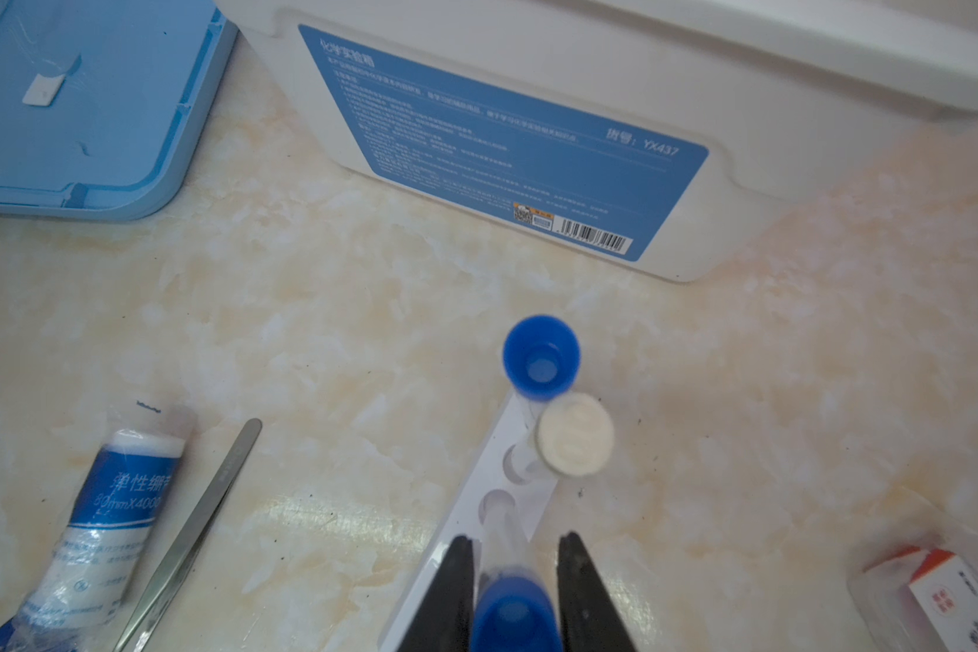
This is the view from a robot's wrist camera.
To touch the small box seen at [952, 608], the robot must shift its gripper 21.6 cm to the right, 11.1 cm down and 5.1 cm forward.
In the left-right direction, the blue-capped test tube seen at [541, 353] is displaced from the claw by 0.7 cm to the right.
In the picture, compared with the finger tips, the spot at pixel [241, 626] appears lower.
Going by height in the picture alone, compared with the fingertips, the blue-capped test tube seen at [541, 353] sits higher.
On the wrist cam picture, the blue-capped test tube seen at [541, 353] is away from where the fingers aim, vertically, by 4.8 cm up.
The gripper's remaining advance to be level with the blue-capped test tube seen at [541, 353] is 0.8 cm.
